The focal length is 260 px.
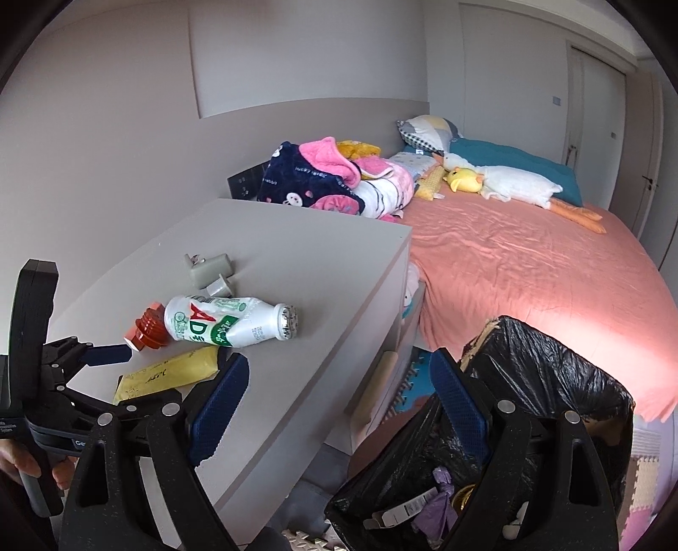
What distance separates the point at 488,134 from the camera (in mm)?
2065

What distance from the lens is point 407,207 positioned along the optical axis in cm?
109.2

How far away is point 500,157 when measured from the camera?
1327 mm

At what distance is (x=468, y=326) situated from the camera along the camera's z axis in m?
0.76

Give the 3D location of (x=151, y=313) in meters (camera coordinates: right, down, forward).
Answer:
(-0.203, 0.030, 0.226)

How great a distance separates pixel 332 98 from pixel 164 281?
955mm

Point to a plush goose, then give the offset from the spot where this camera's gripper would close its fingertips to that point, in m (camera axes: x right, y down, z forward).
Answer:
(509, 185), offset (0.949, -0.599, 1.024)

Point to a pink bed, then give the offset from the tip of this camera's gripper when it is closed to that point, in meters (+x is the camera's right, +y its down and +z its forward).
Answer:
[530,263], offset (0.695, -0.116, 0.632)

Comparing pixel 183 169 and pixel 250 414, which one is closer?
pixel 250 414

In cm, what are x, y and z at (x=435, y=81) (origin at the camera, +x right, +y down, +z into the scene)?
(100.1, -212.4, 194.6)

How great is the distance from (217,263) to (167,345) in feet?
0.40

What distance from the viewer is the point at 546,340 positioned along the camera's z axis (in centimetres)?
30.1

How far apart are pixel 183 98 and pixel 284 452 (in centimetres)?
68.1

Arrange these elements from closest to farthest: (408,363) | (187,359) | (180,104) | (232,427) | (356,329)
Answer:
(232,427) → (187,359) → (356,329) → (180,104) → (408,363)

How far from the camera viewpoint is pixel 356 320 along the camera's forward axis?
0.27 metres

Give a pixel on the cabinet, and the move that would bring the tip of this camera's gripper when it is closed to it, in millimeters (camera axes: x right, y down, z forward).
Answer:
[297, 263], offset (-57, -65, 211)

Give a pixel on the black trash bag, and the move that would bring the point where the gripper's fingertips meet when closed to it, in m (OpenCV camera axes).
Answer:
[551,382], offset (0.339, 0.119, 0.162)

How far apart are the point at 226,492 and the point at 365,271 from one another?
0.908 feet

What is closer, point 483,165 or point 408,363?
point 408,363

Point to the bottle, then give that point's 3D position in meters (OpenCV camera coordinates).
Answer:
[229, 324], at (-0.101, 0.036, 0.223)

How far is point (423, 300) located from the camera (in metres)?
0.82

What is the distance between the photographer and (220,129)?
523mm
